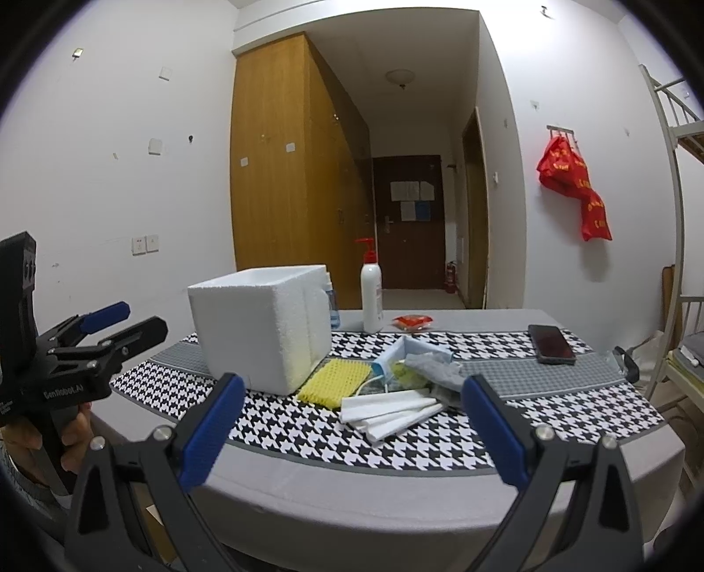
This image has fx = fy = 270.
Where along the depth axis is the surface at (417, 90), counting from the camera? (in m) 2.31
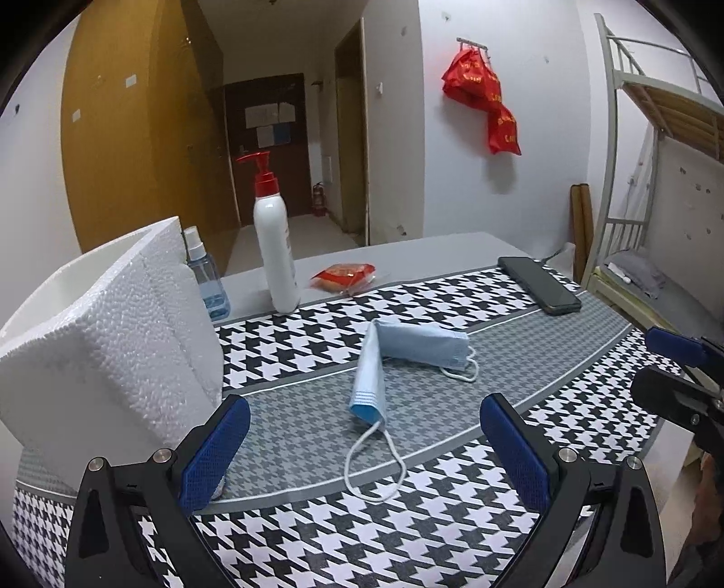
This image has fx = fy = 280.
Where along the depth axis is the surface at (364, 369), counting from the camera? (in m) 0.21
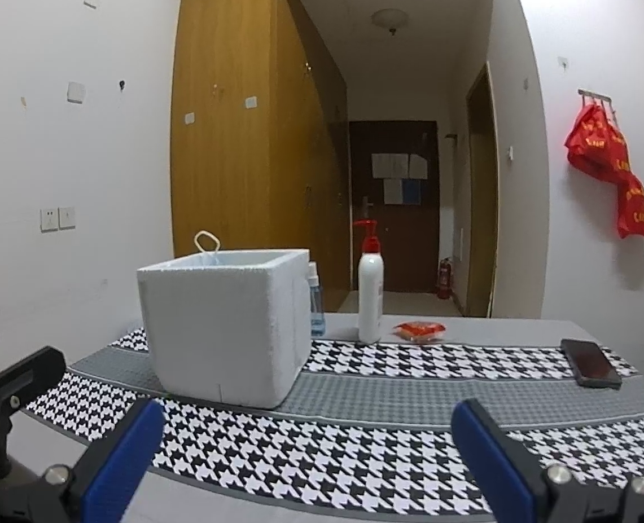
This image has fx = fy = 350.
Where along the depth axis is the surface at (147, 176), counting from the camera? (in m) 1.54
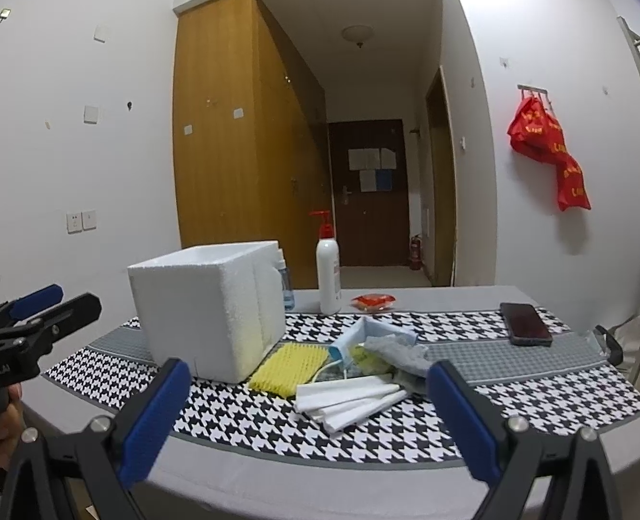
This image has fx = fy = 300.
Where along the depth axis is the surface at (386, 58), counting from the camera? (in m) 2.69
